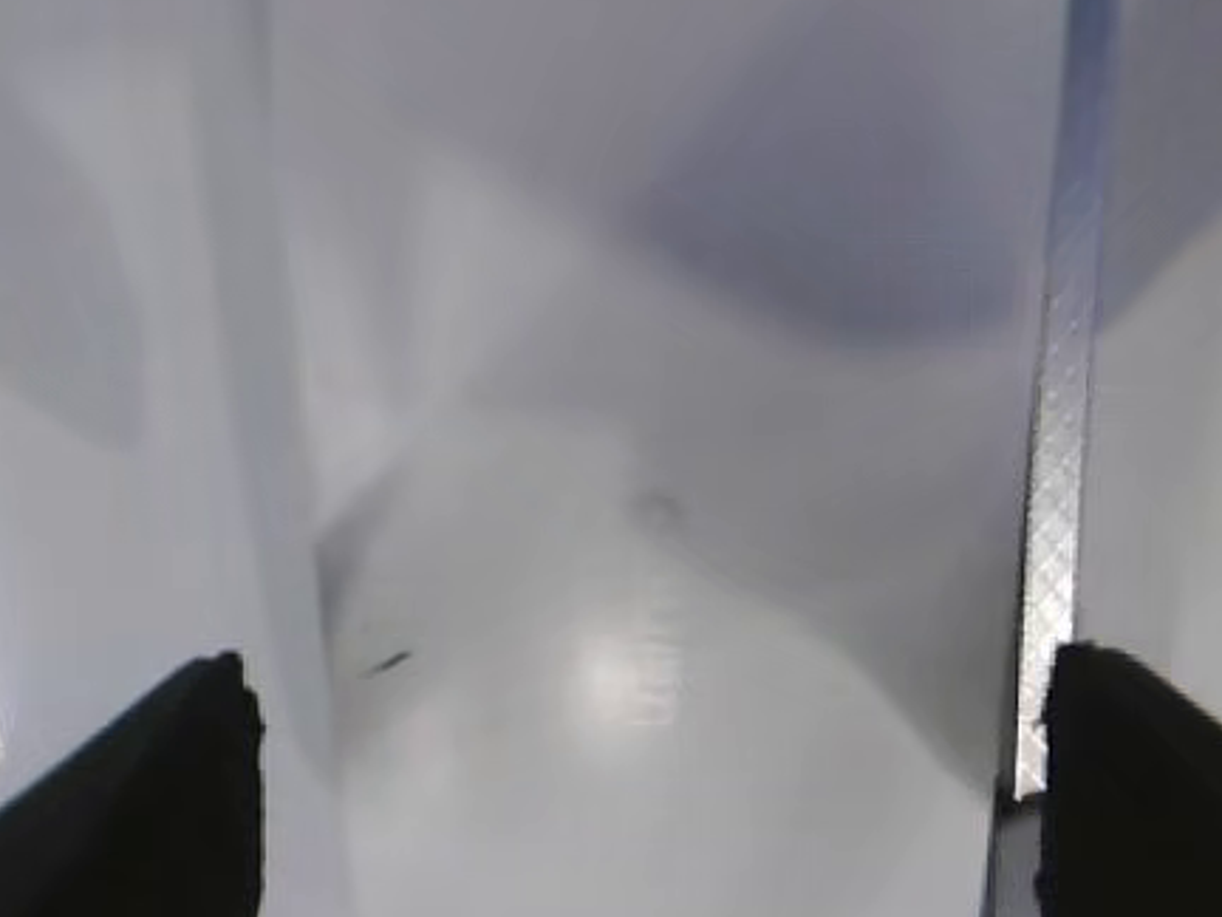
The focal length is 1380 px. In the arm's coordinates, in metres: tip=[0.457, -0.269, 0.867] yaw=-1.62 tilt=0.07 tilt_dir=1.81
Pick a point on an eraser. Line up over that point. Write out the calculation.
Eraser: pixel (652, 386)
Going straight down, the gripper lands at: (652, 638)
Offset right in the picture ≈ 0.000 m
Offset up in the picture ≈ 0.026 m
Picture right, in the arm's axes = (cos(yaw), sin(yaw)) = (cos(-1.62), sin(-1.62)) = (-0.049, -0.999)
Picture up, in the arm's axes = (-sin(yaw), cos(yaw)) = (0.999, -0.049)
Move = offset right × picture right + offset up × picture up = 0.000 × (-0.049, -0.999) + 0.026 × (0.999, -0.049) = (0.026, -0.001) m
New position = tip + move = (0.457, -0.269) + (0.026, -0.001) = (0.483, -0.270) m
Length of the move = √(0.026² + (-0.001)²) = 0.026 m
Lined up to begin with (within 0.02 m)? 0.026 ≥ 0.02, so no
